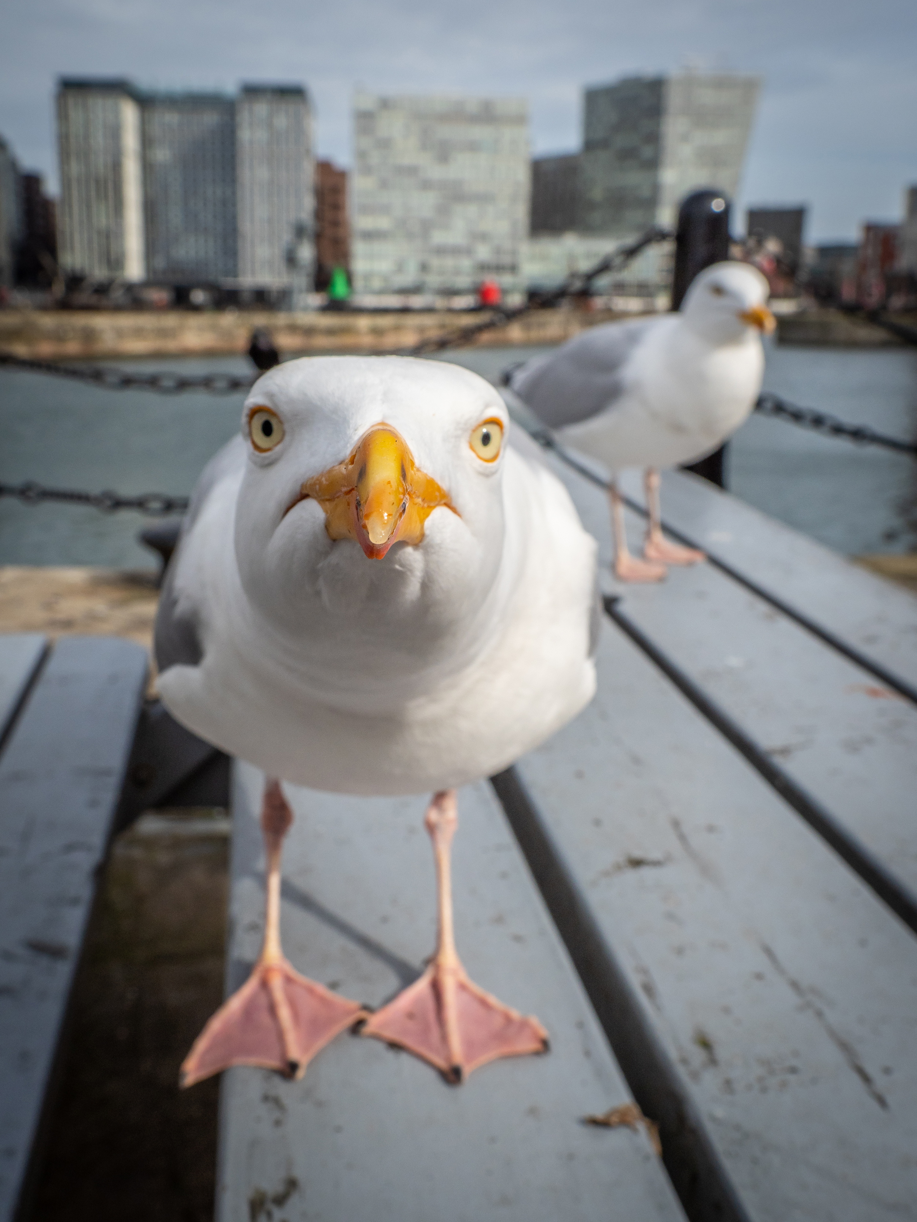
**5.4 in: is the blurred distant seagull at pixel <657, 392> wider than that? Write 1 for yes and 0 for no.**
1

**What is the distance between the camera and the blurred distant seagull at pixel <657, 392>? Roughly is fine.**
Roughly 1.62 m.

